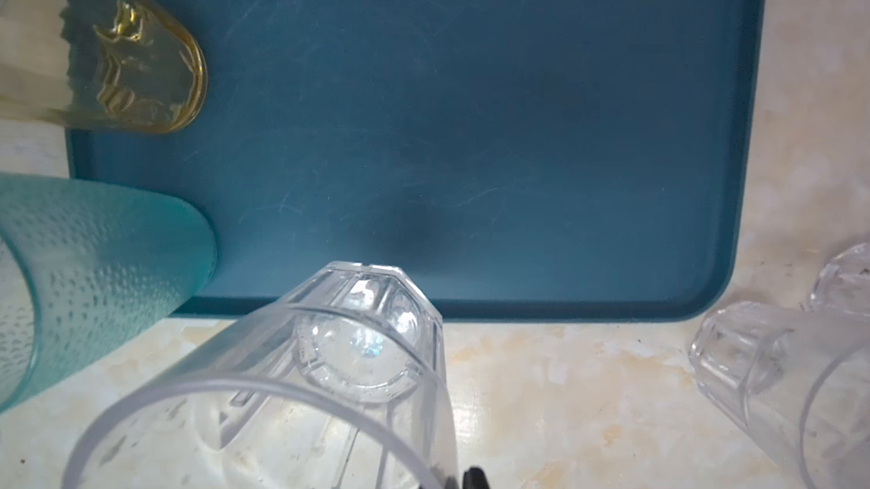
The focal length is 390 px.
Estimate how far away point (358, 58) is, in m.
0.225
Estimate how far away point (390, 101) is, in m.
0.229
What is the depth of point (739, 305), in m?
0.254
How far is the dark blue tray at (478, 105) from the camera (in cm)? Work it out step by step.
Physical size: about 32.7 cm
Opposite edges: (191, 125), (749, 125)
Size in the image = 749 - 191 = 558 px
Depth = focal length * physical size / size in the image = 390 * 32.7 / 558 = 22.9 cm
